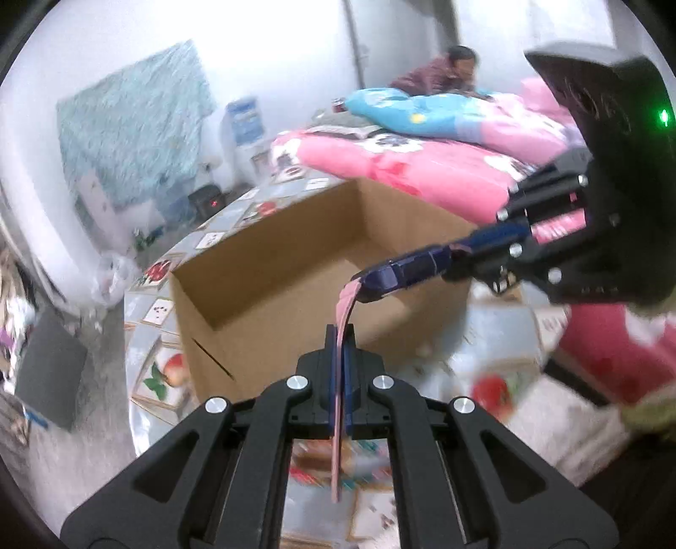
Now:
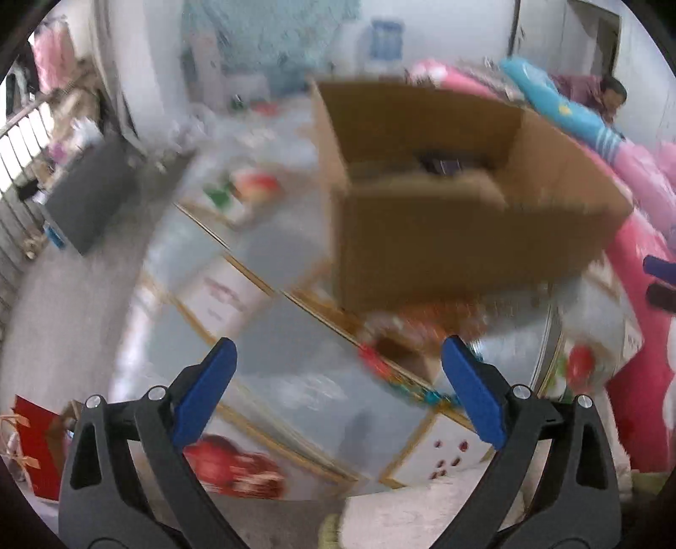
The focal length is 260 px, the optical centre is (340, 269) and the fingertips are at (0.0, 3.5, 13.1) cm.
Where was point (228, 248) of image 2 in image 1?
[176, 424]
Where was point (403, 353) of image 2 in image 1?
[318, 462]
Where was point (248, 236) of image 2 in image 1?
[184, 411]
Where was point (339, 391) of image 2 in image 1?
[290, 500]
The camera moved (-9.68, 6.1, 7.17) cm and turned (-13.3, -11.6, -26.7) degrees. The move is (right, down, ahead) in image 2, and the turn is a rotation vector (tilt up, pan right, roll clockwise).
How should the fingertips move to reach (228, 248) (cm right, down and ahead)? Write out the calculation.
Same point in image 1: (176, 424)
Lens distortion: too large to triangulate
Estimated depth ≈ 24.1 cm
Right of the camera ≈ -11.1 cm
Down from the camera ≈ -2.1 cm
From the fingertips = (right, down, depth) - fingertips = (-11.1, -2.1, 24.1) - (0.0, 3.5, 13.1) = (-11.1, -5.6, 11.0) cm
Between the fingers? no
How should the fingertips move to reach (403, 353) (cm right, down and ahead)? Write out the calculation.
Same point in image 1: (318, 462)
Lens distortion: too large to triangulate
Estimated depth ≈ 18.3 cm
Right of the camera ≈ 4.7 cm
Down from the camera ≈ 6.3 cm
From the fingertips = (right, down, depth) - fingertips = (4.7, 6.3, 18.3) - (0.0, 3.5, 13.1) = (4.7, 2.8, 5.2) cm
Between the fingers? no
